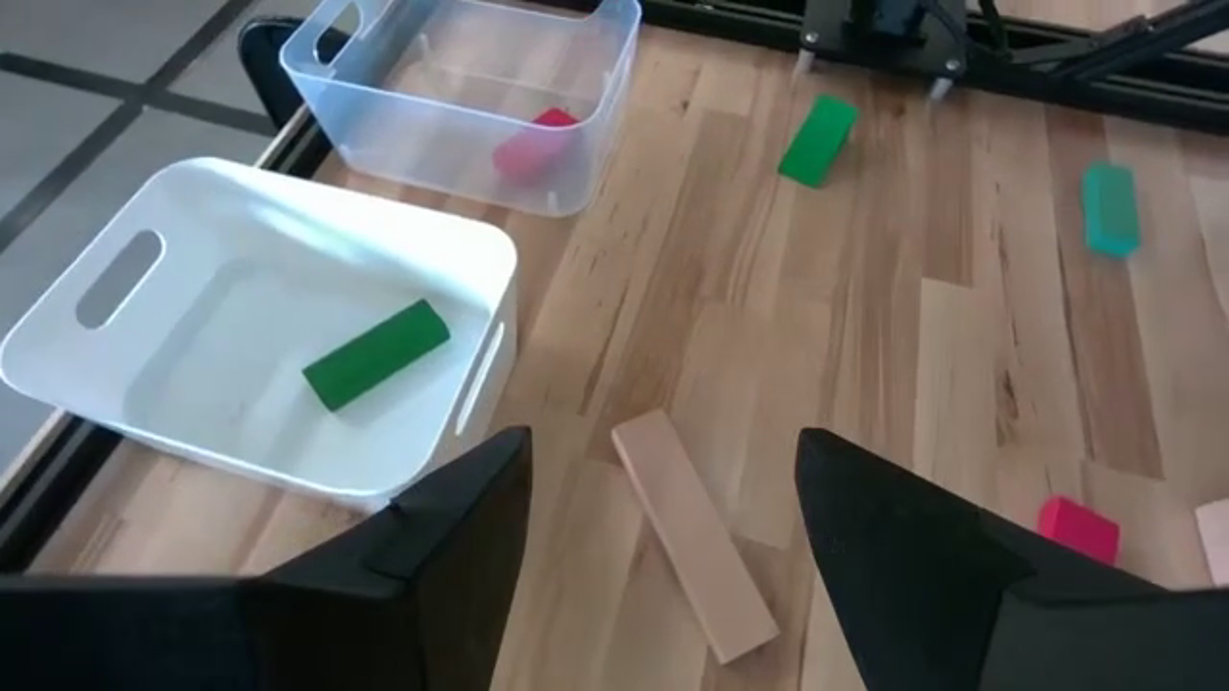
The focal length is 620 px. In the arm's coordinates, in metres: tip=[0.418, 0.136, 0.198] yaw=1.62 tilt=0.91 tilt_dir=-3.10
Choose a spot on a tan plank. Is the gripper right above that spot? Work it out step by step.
Tan plank: pixel (694, 557)
Where the gripper would land: (639, 633)
Offset right in the image ≈ 0.027 m
Offset up in the image ≈ 0.032 m
Image right, in the arm's axes = (cos(yaw), sin(yaw)) = (cos(1.62), sin(1.62)) = (-0.049, 0.999)
Image up, in the arm's axes = (-sin(yaw), cos(yaw)) = (-0.999, -0.049)
Move = offset right · image right + offset up · image up = 0.027 · (-0.049, 0.999) + 0.032 · (-0.999, -0.049) = (-0.033, 0.025) m
New position = tip + move = (0.418, 0.136) + (-0.033, 0.025) = (0.385, 0.161) m
Distance to move = √((-0.033)² + 0.025²) = 0.041 m
Lined up (within 0.02 m)? 0.041 ≥ 0.02, so no
